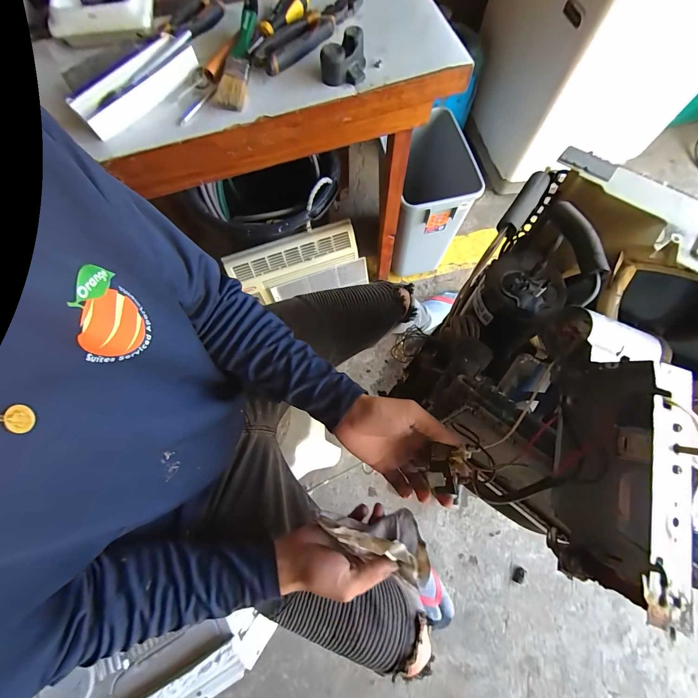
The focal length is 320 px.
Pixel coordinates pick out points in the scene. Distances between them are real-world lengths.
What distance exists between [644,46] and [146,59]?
4.104ft

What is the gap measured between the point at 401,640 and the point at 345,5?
951 millimetres

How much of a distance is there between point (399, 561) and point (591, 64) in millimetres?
1380

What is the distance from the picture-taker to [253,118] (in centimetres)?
47.0

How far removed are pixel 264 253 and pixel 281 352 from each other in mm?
648

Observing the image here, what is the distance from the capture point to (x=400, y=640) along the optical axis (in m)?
0.433

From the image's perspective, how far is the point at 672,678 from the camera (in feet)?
2.750

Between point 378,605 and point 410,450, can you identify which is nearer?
point 410,450

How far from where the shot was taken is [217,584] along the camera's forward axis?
0.376 m

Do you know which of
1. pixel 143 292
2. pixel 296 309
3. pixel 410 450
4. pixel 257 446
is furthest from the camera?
pixel 296 309

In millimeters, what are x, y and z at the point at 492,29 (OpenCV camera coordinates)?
(467, -1039, 1044)

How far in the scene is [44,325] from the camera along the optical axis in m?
0.217

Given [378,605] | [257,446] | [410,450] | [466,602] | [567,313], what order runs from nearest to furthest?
1. [567,313]
2. [410,450]
3. [378,605]
4. [257,446]
5. [466,602]

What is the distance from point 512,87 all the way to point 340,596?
1.534 metres

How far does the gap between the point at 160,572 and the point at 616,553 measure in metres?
0.473

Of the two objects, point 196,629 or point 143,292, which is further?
point 196,629

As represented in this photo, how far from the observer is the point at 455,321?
50.1 centimetres

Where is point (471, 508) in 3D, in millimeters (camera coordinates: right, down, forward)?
(372, 483, 972)

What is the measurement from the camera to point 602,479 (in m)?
0.301

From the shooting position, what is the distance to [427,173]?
90.3 cm

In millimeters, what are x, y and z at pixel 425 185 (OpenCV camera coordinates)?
(218, -466, 917)

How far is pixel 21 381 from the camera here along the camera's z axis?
0.209 metres

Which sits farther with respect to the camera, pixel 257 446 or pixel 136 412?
pixel 257 446
